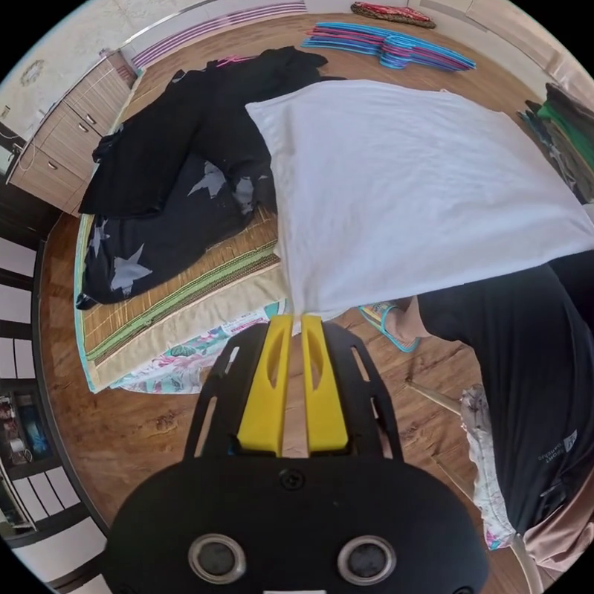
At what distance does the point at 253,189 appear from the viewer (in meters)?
0.241

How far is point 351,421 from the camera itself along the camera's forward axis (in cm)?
6.2

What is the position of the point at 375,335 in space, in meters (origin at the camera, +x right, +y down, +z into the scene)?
(0.308, 0.147, 0.780)

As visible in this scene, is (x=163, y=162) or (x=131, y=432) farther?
(x=131, y=432)

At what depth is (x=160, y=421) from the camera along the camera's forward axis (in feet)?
2.710

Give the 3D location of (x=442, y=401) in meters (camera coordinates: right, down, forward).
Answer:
(0.417, 0.291, 0.468)

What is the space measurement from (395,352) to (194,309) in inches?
30.04

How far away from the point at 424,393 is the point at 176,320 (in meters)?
0.744

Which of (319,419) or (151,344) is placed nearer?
(319,419)

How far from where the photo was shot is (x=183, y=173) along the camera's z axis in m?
0.275

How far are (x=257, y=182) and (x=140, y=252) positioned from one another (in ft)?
0.643

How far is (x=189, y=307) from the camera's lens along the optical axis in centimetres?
23.1

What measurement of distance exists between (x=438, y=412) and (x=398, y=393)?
21.9 cm

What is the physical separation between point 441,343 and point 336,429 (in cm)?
91.9

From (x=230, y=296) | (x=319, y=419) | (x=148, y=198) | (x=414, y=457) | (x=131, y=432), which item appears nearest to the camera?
(x=319, y=419)

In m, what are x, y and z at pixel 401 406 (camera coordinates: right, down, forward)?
(0.419, 0.432, 0.714)

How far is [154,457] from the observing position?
2.600 feet

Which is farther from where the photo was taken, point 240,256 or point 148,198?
point 148,198

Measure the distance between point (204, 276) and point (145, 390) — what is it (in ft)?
1.062

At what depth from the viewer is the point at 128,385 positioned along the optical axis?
0.286m

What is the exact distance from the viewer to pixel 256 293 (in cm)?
22.8

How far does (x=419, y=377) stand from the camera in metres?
0.729

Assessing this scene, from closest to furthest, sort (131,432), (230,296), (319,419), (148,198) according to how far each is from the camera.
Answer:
(319,419)
(230,296)
(148,198)
(131,432)
